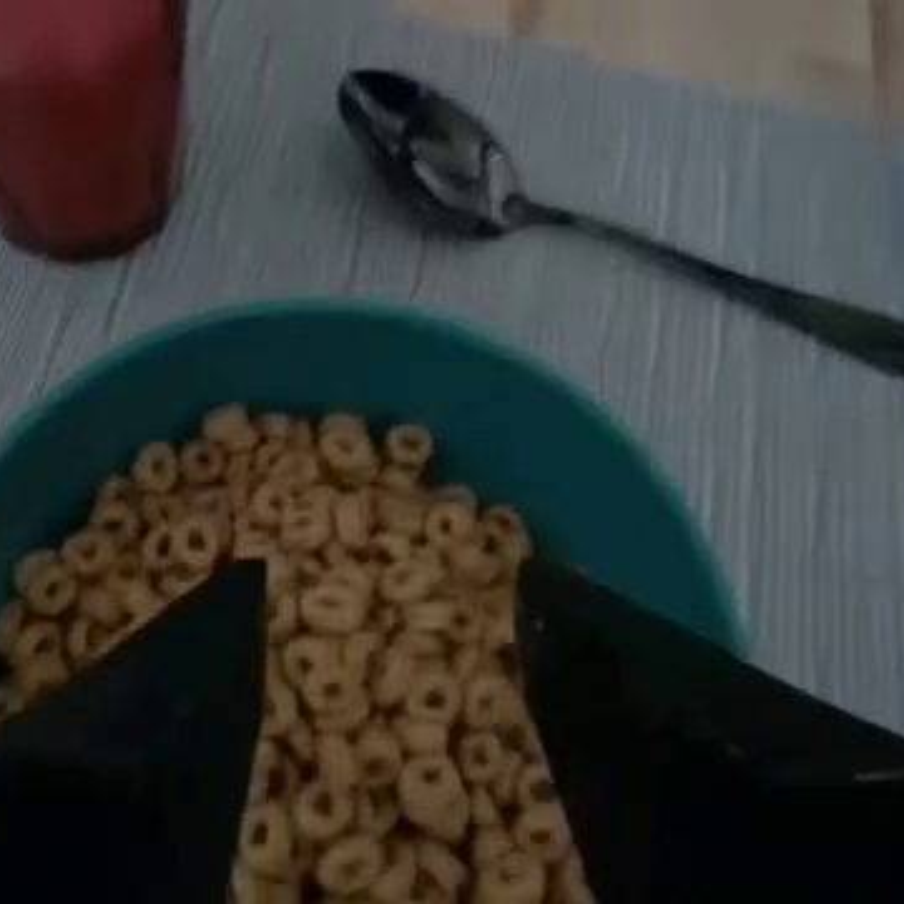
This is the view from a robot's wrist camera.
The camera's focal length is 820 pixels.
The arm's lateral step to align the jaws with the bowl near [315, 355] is 0.6 in left.
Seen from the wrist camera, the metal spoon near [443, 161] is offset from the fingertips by 0.8 in right.
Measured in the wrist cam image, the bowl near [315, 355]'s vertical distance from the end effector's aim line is 0.7 in up.
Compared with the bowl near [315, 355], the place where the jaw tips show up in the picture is lower.
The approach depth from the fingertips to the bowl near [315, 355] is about 2.9 in.
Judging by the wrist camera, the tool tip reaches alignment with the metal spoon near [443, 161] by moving up.
